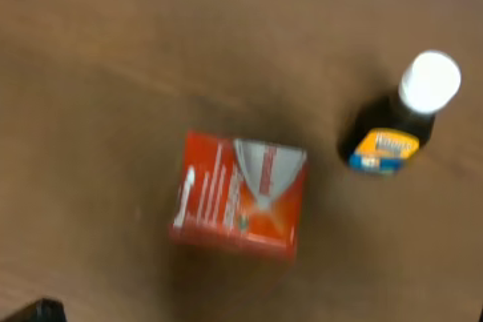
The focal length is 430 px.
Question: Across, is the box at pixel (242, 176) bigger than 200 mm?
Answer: no

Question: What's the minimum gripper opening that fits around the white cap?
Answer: Somewhere near 35 mm.

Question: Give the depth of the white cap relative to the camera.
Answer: Somewhere near 247 mm.

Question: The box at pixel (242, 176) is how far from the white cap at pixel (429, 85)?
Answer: About 126 mm, straight-line.

